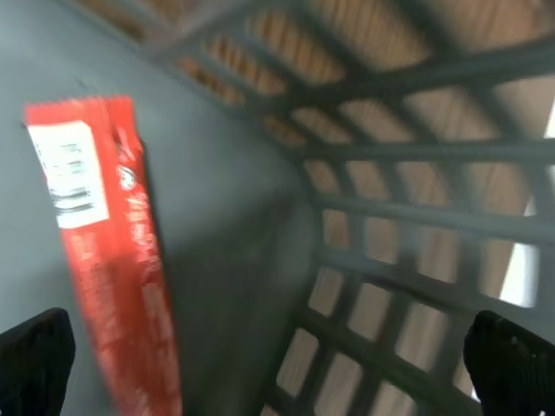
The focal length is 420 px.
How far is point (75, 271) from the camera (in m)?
0.137
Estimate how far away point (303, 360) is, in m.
0.178
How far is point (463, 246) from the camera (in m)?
0.140
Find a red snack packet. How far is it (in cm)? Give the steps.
Pixel: (89, 149)
Edge pixels: (70, 269), (156, 248)
Size in pixels = sqrt((156 - 70)^2 + (269 - 248)^2) = 89 px
Real size ≈ 2.9 cm
Depth = focal length * real size / size in pixels = 420 * 2.9 / 89 = 13.7 cm
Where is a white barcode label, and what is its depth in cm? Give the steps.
Pixel: (64, 141)
Edge pixels: (58, 125), (86, 223)
Size in pixels = sqrt((86 - 58)^2 + (223 - 125)^2) = 102 px
Real size ≈ 3.3 cm
Depth = focal length * real size / size in pixels = 420 * 3.3 / 102 = 13.6 cm
